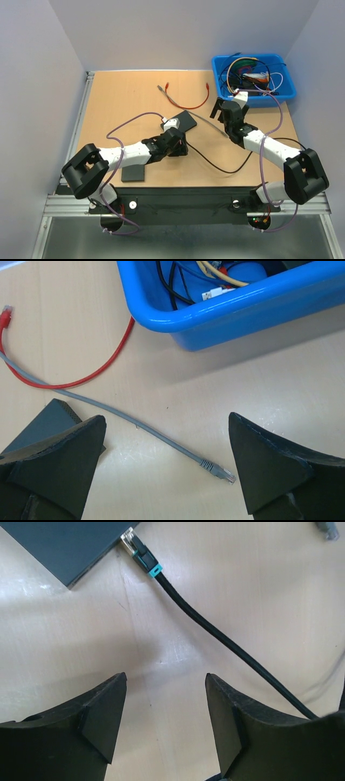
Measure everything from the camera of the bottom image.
hand lateral shift for the plug at (141, 555):
Left: 1.8 cm
the switch at (70, 544) lateral displacement:
Left: 5.8 cm
fingertip plane to the switch at (70, 544):
5.3 cm
